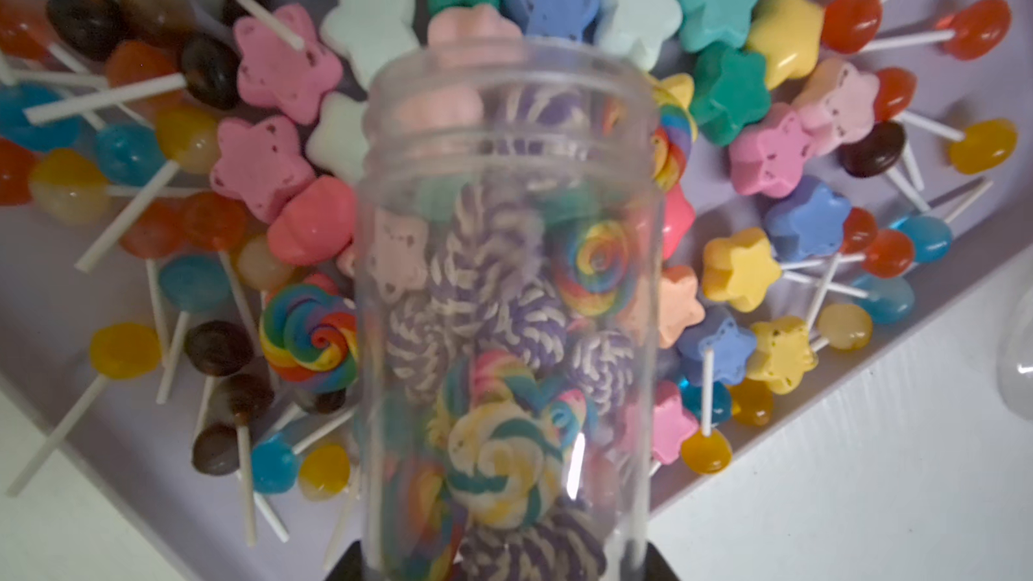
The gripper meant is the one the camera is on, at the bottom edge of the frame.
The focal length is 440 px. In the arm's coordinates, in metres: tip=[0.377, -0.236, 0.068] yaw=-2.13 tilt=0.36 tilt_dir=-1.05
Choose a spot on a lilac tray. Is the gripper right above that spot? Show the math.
Lilac tray: pixel (39, 311)
Spot straight below the gripper: (476, 458)
Error right in the image ≈ -0.117 m
Error up in the image ≈ 0.048 m
Image right, in the arm's axes = (cos(yaw), sin(yaw)) = (cos(-2.13), sin(-2.13)) = (-0.531, -0.848)
Image up, in the arm's axes = (-sin(yaw), cos(yaw)) = (0.848, -0.531)
Move = error right * image right + error up * image up = -0.117 * (-0.531, -0.848) + 0.048 * (0.848, -0.531) = (0.103, 0.074) m
New position = tip + move = (0.377, -0.236) + (0.103, 0.074) = (0.480, -0.162) m
Length of the move = sqrt(0.103^2 + 0.074^2) = 0.127 m
Lined up (within 0.02 m)? 0.127 >= 0.02, so no
